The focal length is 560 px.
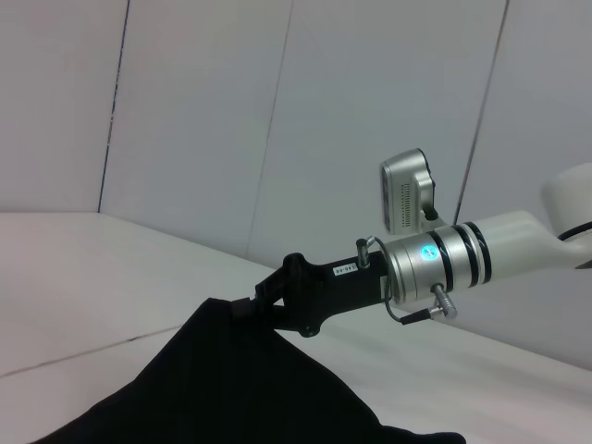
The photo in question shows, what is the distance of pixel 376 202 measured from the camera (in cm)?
96.8

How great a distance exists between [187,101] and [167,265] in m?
0.375

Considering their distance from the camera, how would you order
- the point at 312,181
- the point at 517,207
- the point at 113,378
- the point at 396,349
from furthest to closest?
1. the point at 312,181
2. the point at 517,207
3. the point at 396,349
4. the point at 113,378

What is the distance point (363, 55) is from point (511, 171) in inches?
12.31

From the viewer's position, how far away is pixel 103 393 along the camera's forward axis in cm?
48.0

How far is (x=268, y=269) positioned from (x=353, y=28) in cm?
45.0

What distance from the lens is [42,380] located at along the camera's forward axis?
48.1cm

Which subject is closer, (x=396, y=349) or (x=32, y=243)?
(x=396, y=349)

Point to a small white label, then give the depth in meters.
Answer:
(339, 270), 0.504 meters

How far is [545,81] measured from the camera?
33.20 inches

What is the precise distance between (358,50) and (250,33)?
22.0 centimetres

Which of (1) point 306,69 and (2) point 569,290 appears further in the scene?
(1) point 306,69

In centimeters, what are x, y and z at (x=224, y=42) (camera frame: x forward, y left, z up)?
(108.4, 12.5, 35.2)

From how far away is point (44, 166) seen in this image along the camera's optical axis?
43.69 inches

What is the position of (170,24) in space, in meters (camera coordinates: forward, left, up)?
(1.132, 0.237, 0.401)

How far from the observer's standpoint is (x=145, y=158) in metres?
1.181

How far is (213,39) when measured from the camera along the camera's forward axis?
109.5cm

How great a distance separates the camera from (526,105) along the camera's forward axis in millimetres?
856
